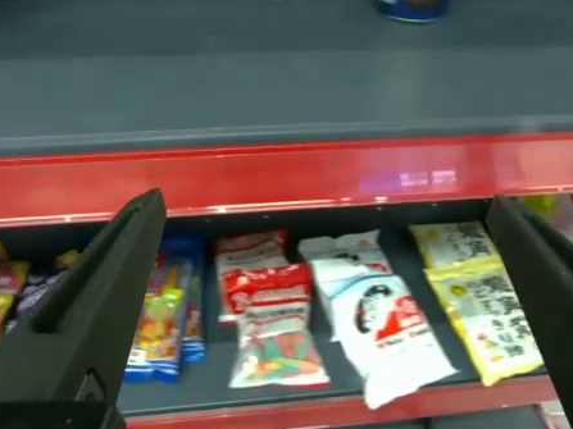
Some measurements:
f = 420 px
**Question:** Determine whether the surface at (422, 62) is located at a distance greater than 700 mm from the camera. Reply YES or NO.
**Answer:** NO

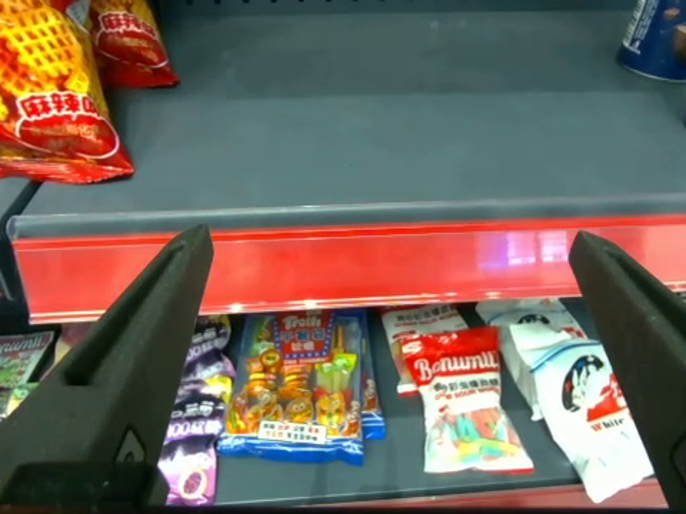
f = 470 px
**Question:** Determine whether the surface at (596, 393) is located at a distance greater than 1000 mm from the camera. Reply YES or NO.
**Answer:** NO

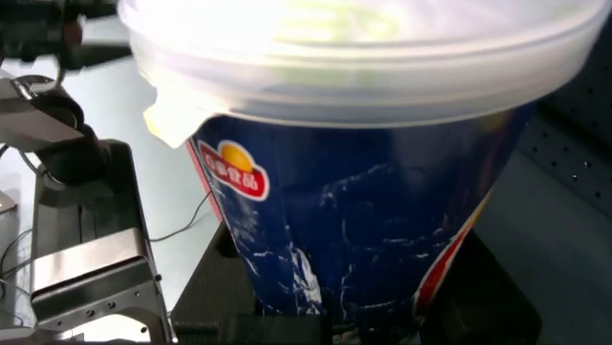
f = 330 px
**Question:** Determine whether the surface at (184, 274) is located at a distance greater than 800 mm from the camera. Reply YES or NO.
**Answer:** YES

